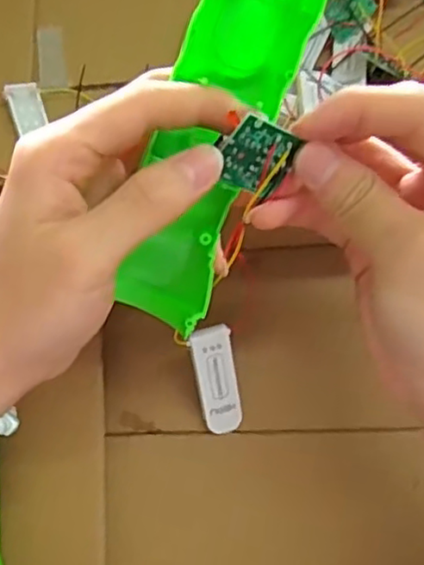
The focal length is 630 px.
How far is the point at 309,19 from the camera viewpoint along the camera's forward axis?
24.6 centimetres

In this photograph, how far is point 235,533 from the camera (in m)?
0.321

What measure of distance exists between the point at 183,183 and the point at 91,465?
15.9cm

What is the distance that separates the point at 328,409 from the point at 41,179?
19.9cm

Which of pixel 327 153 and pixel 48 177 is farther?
pixel 327 153

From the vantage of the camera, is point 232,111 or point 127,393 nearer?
point 232,111

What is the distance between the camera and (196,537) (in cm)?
31.9

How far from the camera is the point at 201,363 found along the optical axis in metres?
0.318

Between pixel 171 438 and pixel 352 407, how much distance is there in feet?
0.318

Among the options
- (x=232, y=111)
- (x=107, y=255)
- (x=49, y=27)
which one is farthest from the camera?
(x=49, y=27)

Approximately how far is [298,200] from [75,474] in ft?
0.558

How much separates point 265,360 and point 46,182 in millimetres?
167

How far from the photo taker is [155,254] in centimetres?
27.0

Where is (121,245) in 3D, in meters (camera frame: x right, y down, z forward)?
(-0.031, -0.012, 0.217)

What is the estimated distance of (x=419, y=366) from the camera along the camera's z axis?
0.231 m

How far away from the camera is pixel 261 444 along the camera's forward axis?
0.335m

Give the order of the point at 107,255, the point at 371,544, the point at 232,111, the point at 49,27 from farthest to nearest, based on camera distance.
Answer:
the point at 49,27 > the point at 371,544 > the point at 232,111 > the point at 107,255

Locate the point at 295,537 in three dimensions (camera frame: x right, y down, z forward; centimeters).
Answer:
(4.4, 13.3, 32.2)

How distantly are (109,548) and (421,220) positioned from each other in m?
0.215

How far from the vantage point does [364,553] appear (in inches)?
12.49

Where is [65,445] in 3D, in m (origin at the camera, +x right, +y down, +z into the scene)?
(-0.075, 0.084, 0.313)

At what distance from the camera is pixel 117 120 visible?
0.225m

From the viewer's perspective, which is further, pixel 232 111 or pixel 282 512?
pixel 282 512
